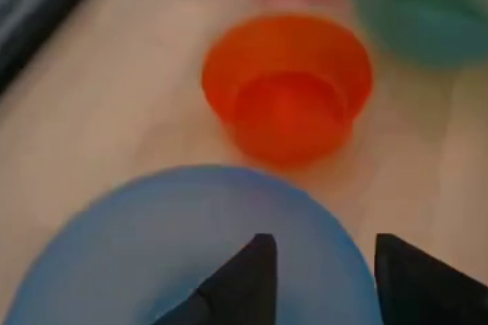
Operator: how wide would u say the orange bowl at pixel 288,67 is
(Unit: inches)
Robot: 4.5
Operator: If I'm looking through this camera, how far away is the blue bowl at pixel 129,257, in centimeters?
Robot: 21.6
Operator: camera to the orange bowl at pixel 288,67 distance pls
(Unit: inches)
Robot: 13.9
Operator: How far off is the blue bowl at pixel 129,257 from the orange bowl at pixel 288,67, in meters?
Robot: 0.203
